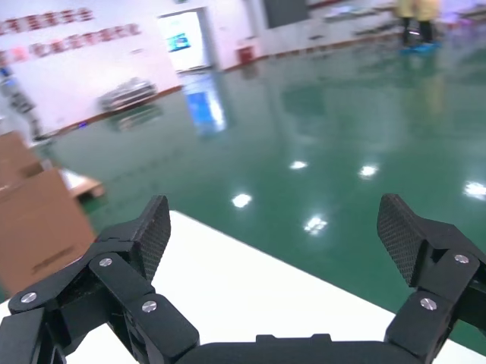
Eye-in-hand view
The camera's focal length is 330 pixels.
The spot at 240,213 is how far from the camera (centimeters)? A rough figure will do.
260
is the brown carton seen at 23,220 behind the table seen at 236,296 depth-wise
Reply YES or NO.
YES
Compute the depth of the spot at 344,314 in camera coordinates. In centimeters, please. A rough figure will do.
49
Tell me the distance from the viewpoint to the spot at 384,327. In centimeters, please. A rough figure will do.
45
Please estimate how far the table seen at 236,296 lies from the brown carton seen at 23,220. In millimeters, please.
1327
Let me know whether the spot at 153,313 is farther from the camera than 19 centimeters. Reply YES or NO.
NO
